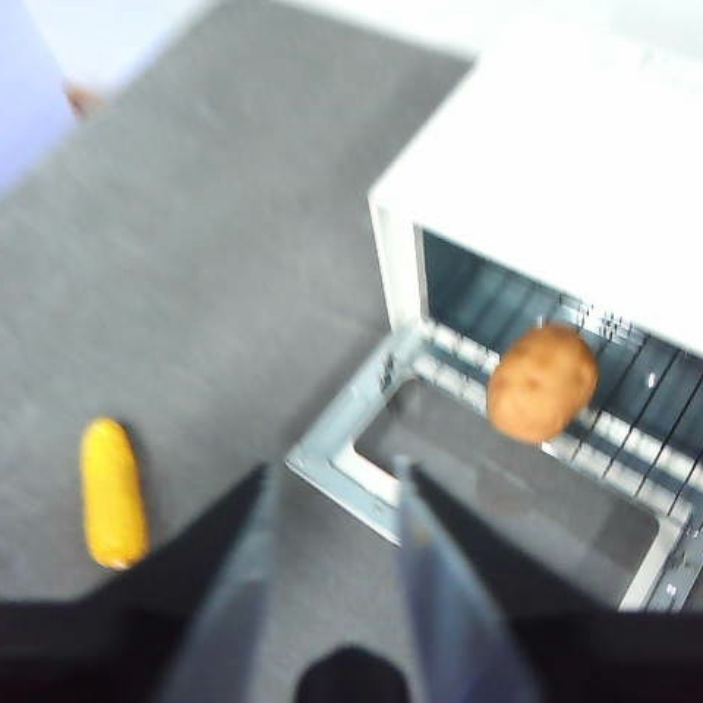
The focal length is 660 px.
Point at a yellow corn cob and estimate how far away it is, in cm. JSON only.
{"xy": [116, 523], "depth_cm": 53.3}
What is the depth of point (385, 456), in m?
0.569
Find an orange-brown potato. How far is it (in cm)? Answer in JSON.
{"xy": [542, 384], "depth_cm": 42.7}
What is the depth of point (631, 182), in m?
0.415
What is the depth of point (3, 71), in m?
1.276
